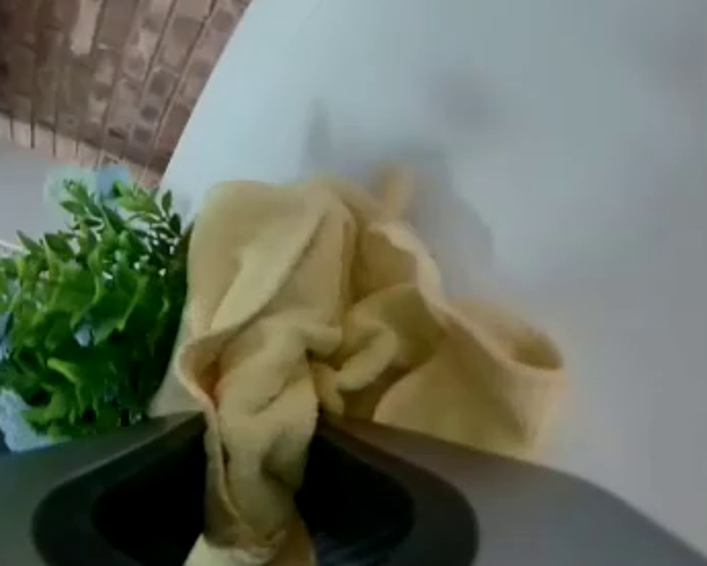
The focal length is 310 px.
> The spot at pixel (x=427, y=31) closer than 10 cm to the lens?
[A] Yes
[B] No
[B]
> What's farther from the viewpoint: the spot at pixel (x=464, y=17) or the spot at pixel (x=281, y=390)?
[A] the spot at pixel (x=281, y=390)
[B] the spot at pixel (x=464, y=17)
[B]
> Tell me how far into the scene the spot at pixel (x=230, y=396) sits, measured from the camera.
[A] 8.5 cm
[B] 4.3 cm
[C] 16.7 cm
[A]
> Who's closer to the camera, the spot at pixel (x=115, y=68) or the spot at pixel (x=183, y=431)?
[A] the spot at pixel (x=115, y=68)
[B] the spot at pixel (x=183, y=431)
[B]
